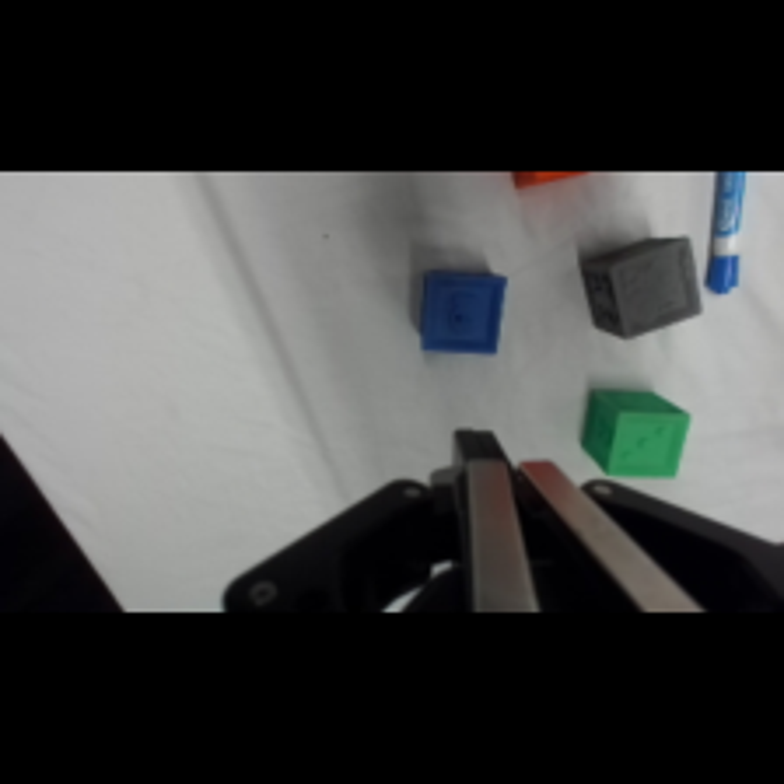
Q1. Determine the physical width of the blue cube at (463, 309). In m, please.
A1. 0.057 meters

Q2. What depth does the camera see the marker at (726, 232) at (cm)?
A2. 31.9 centimeters

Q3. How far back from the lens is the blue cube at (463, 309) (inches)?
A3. 11.9 inches

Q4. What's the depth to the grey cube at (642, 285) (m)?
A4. 0.296 meters

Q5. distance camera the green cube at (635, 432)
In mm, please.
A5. 330 millimeters

